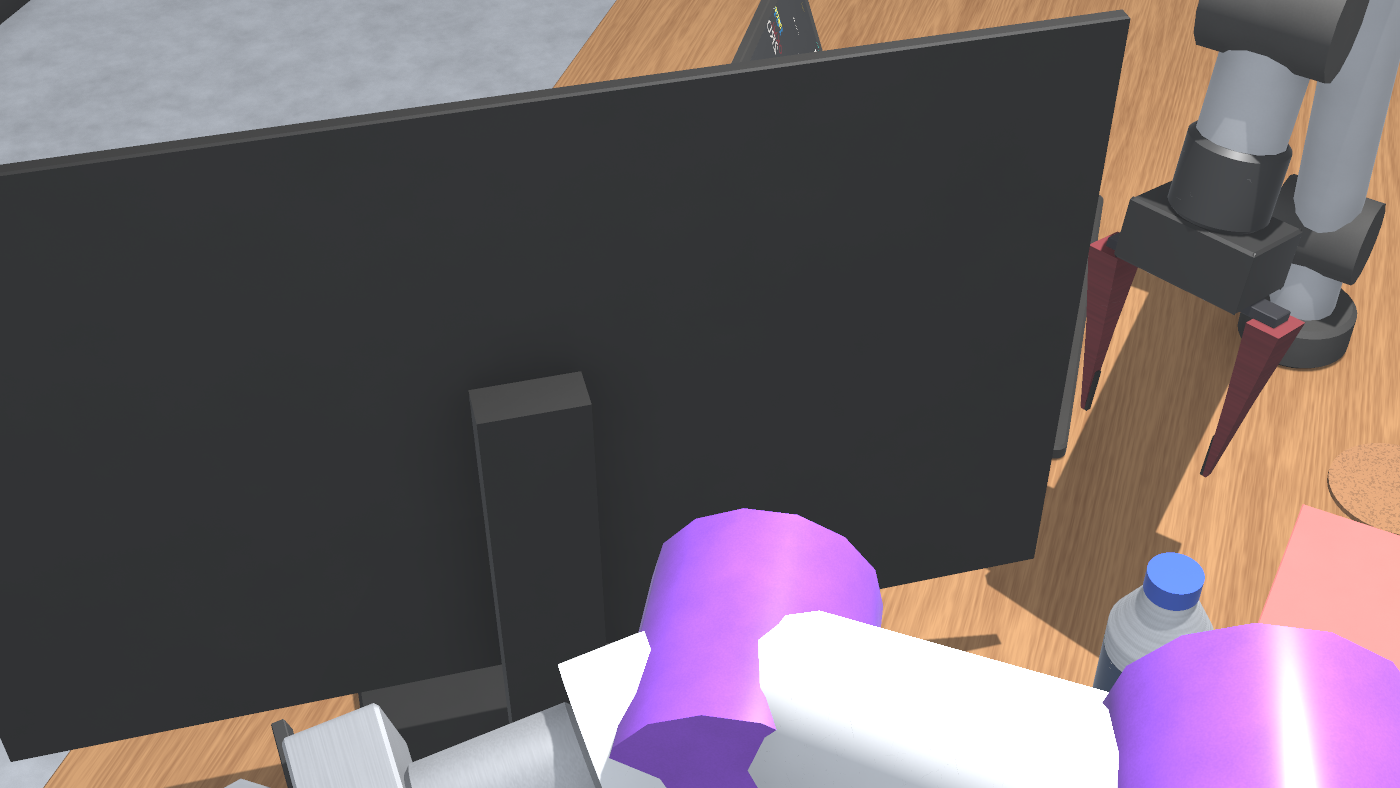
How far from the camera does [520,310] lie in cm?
81.5

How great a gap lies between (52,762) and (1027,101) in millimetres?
1466

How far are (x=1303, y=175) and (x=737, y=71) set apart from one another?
0.580 metres

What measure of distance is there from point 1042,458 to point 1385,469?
34.9 centimetres

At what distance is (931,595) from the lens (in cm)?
111.1

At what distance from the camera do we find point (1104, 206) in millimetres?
1427

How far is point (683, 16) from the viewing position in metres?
1.661

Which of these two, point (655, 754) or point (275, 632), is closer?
point (655, 754)

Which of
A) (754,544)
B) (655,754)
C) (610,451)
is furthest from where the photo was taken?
(610,451)

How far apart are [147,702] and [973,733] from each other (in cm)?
51.3

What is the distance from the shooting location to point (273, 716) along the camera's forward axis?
1.041 m

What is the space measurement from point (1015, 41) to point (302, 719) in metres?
0.575

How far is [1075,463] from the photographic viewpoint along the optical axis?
1.201m

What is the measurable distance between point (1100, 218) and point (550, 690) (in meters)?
0.668

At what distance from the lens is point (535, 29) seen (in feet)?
9.982

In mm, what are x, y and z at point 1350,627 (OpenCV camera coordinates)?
(390, 140, 1049)

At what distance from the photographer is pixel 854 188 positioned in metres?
0.818

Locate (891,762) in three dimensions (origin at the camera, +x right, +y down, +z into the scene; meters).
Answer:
(0.066, 0.127, 0.605)

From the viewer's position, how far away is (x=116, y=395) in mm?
788

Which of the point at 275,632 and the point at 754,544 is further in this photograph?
the point at 275,632

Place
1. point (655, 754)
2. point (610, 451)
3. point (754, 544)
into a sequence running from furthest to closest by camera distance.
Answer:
point (610, 451) > point (754, 544) > point (655, 754)

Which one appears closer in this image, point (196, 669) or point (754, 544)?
point (754, 544)

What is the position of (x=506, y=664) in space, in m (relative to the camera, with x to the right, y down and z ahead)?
(-0.103, 0.144, 0.934)
